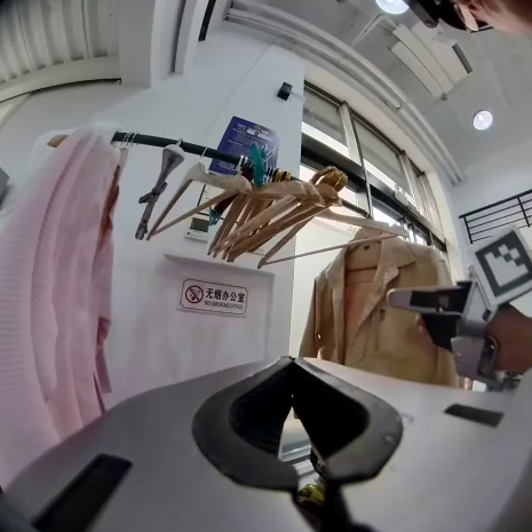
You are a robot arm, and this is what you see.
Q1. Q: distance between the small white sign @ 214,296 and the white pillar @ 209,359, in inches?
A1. The estimated distance from the white pillar @ 209,359 to the small white sign @ 214,296 is 9.3 inches.

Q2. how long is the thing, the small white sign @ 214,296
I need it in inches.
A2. Taking its longest dimension, the small white sign @ 214,296 measures about 10.2 inches.

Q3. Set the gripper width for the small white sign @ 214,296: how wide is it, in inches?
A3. The breadth of the small white sign @ 214,296 is about 4.6 inches.

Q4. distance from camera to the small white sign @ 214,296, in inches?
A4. The small white sign @ 214,296 sits 24.3 inches from the camera.

